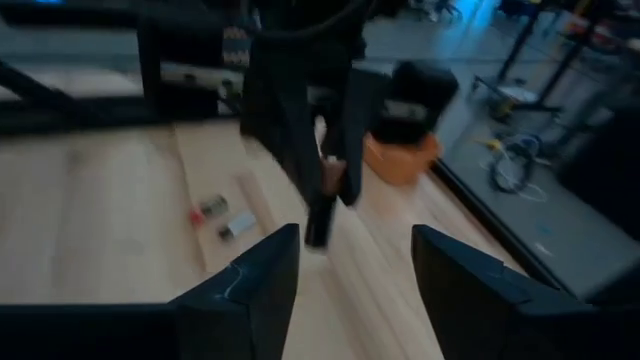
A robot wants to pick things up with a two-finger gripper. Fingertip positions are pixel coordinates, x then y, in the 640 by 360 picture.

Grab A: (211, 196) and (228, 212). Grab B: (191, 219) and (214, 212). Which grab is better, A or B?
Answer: A

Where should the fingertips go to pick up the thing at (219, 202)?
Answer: [[181, 232], [231, 192]]

